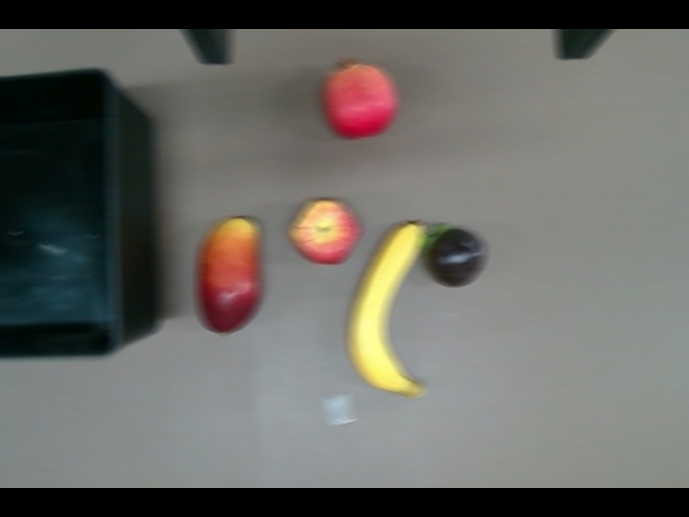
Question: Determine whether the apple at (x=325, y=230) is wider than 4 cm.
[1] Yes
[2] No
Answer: [1]

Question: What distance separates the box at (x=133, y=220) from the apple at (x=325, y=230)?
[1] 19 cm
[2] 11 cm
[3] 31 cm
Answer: [1]

